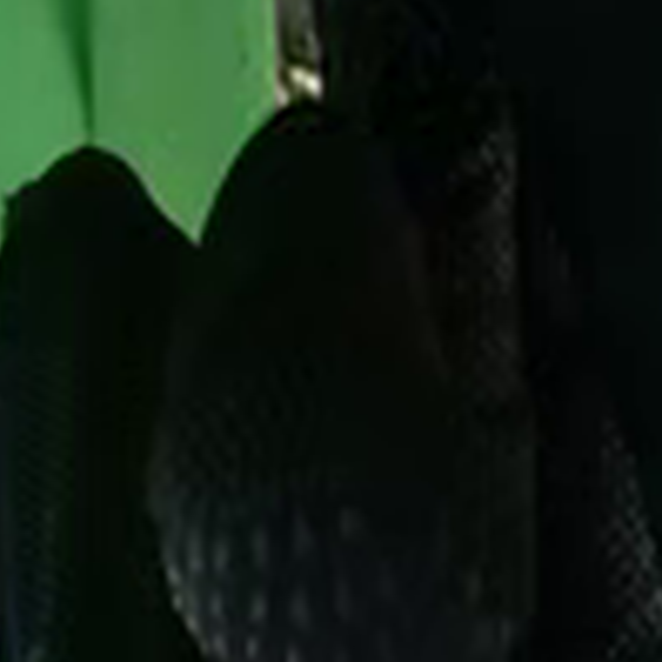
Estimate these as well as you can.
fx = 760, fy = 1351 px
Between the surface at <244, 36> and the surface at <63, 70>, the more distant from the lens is the surface at <244, 36>.
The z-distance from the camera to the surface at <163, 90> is 4.2 feet.
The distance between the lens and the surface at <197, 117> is 4.4 feet.
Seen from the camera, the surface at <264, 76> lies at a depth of 4.6 feet.
